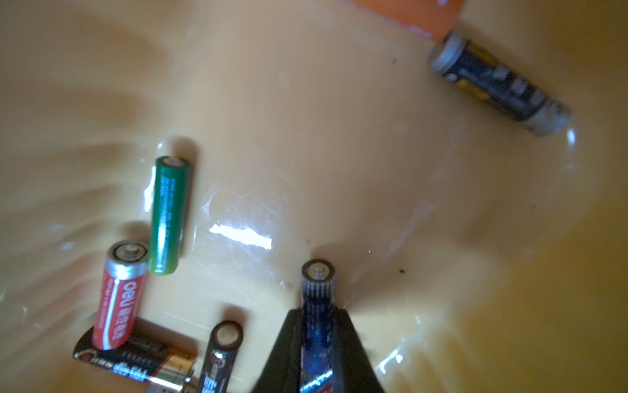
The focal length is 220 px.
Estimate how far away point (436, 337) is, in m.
0.100
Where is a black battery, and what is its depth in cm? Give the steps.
Location: (227, 334)
Edge pixels: (205, 354), (234, 362)
Size in the image = √((234 - 205)² + (362 - 354)²) = 30 px
Physical size ≈ 1.3 cm
Distance = focal length · physical size / size in the image = 220 · 1.3 / 30 = 9.5 cm
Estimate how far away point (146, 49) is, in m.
0.064
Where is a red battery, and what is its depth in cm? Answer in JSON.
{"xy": [127, 254], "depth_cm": 8.3}
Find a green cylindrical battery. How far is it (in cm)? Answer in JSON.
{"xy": [173, 168], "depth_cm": 7.0}
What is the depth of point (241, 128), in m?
0.072
